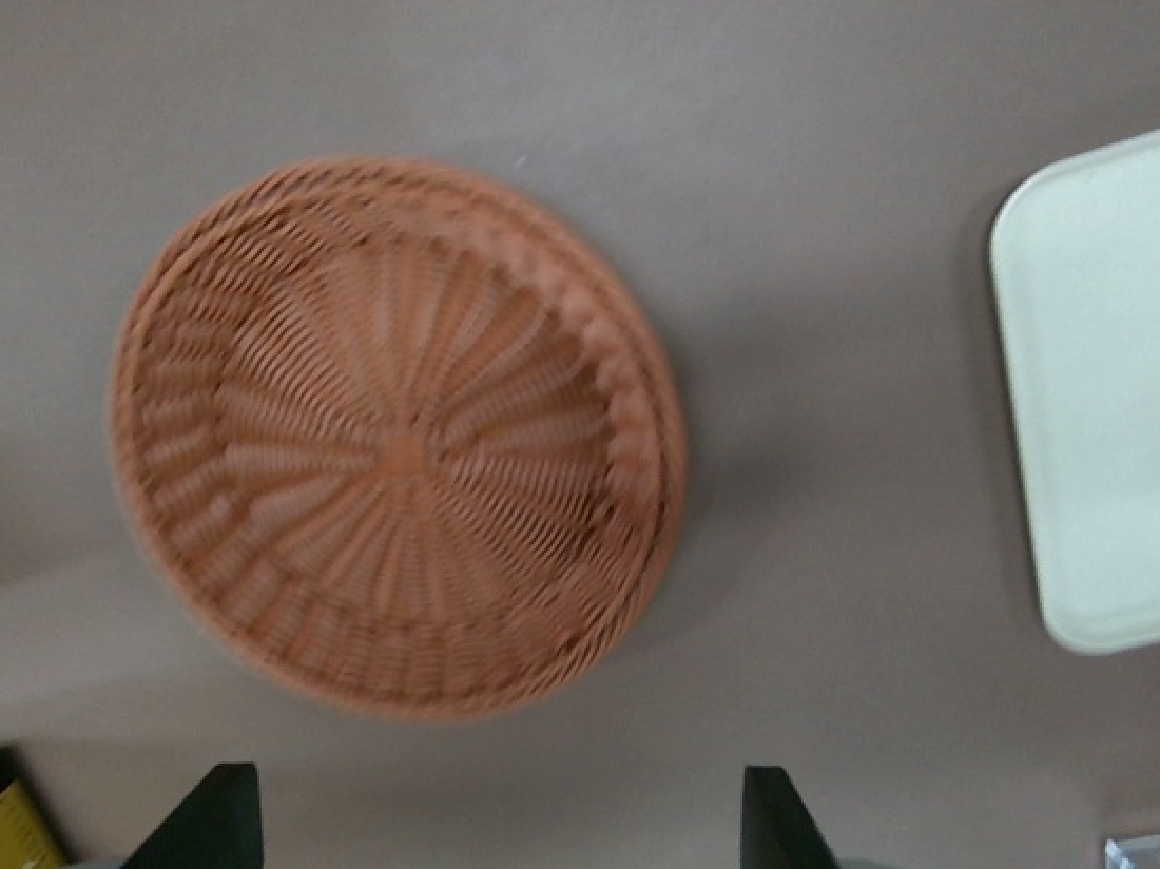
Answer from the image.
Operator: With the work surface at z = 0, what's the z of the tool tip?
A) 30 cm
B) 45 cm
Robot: A
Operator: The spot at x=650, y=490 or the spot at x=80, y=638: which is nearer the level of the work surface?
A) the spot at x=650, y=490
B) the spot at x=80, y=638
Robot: B
